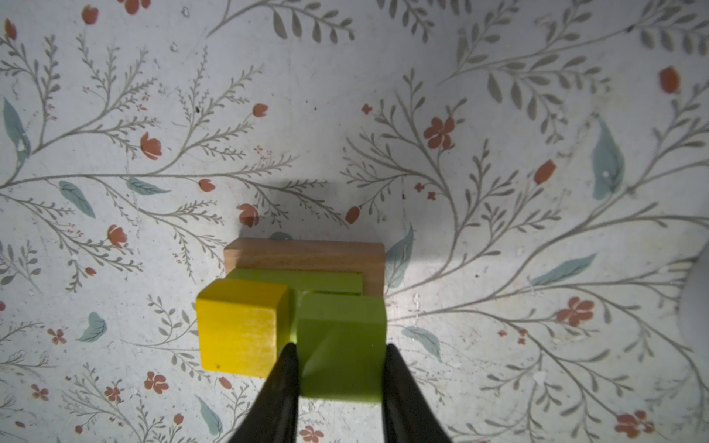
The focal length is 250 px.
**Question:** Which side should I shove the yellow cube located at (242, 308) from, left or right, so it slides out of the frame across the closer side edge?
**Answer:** right

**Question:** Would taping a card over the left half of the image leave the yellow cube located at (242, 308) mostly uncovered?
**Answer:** no

